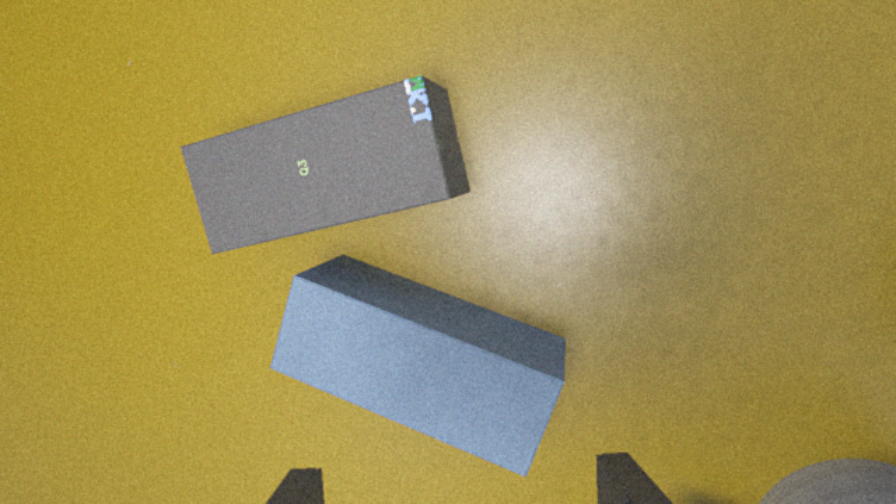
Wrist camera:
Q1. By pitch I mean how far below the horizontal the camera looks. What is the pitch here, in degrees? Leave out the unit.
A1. 74

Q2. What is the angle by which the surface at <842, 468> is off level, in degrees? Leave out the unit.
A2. 85

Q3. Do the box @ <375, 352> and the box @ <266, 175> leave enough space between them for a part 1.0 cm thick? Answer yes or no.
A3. yes

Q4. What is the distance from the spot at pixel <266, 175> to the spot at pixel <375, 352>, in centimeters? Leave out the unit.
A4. 8.5

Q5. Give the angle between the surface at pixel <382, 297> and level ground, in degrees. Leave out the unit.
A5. 90

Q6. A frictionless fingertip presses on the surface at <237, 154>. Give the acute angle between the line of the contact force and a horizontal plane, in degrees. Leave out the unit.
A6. 90

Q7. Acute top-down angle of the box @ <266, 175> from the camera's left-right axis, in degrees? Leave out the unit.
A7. 14

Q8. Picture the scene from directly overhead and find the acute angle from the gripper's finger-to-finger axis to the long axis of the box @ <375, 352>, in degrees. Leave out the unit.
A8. 21

